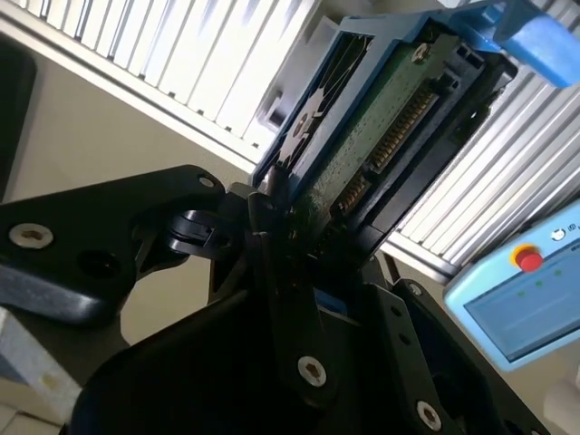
viewer distance to the surface at 494,301: 0.52 m
Euclidean distance the surface at 41,139 to the surface at 240,17: 1.30 m
camera depth of the surface at 47,330: 0.06 m
